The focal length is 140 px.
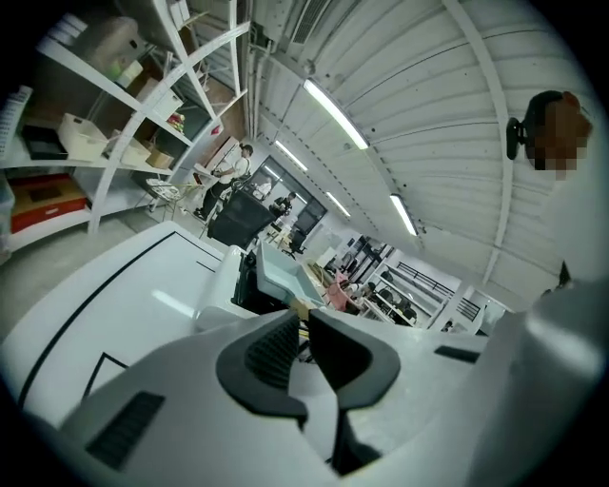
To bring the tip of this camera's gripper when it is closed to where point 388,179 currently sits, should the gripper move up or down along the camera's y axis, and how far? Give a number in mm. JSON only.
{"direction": "up", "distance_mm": 1212}

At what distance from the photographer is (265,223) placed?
1511 mm

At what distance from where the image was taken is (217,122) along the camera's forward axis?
1.407 meters

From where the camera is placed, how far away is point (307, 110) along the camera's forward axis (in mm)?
2243

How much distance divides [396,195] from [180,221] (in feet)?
11.807

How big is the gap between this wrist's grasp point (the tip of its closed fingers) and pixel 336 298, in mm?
3057

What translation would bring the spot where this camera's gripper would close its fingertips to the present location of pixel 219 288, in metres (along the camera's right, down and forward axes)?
(-0.147, 0.025, 0.102)

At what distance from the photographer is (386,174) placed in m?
2.288

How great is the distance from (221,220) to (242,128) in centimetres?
423.5

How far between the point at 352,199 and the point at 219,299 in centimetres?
499.5

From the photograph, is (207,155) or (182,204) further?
(207,155)

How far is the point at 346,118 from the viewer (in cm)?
147.7

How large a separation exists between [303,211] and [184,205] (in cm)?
343.1

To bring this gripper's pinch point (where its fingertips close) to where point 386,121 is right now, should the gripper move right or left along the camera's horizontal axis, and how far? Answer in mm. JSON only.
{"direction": "right", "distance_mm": 1130}

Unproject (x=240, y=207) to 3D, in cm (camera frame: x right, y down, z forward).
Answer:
(-62.4, -33.2, 133.8)

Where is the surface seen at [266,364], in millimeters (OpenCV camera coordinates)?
(-22, 74, 69)

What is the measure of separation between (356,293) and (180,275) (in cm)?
308.1

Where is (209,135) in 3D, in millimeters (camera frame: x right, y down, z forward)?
(-1285, -1458, 1502)

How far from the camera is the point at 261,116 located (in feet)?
10.712

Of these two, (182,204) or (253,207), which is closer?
(253,207)

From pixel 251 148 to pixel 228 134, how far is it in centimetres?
195.3

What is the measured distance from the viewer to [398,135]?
1.514 m

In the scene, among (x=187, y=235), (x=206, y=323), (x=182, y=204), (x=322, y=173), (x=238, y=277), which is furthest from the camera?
(x=322, y=173)

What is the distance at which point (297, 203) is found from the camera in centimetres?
473.1

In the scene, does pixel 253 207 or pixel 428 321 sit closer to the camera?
pixel 253 207

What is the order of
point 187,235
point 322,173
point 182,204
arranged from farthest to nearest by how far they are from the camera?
point 322,173
point 182,204
point 187,235

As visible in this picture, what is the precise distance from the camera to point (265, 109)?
290.8 centimetres
